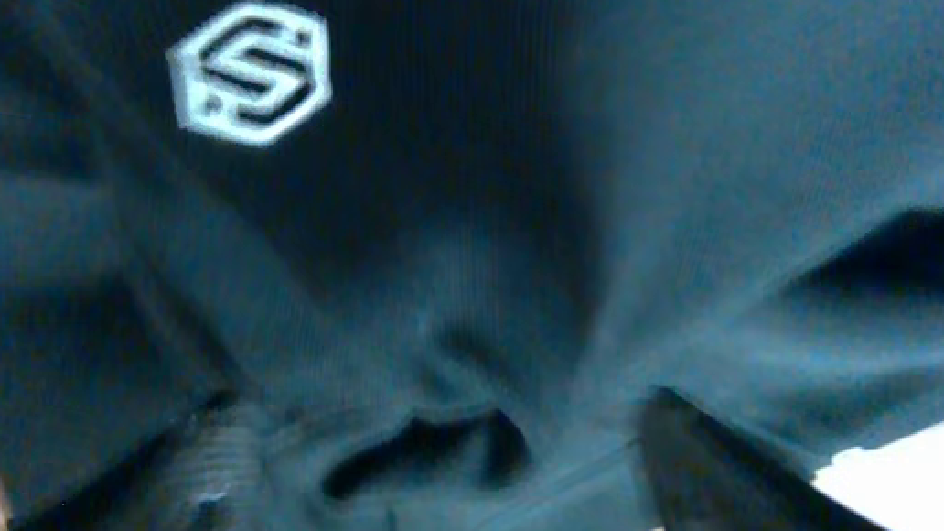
(1) Along the approach direction, how far must the gripper still advance to reach the fabric located at (650, 171)?
Solution: 5.6 cm
(2) Which side of the fingers is the fabric located at (650, 171) on, and how far over?
Solution: 4.8 cm to the right
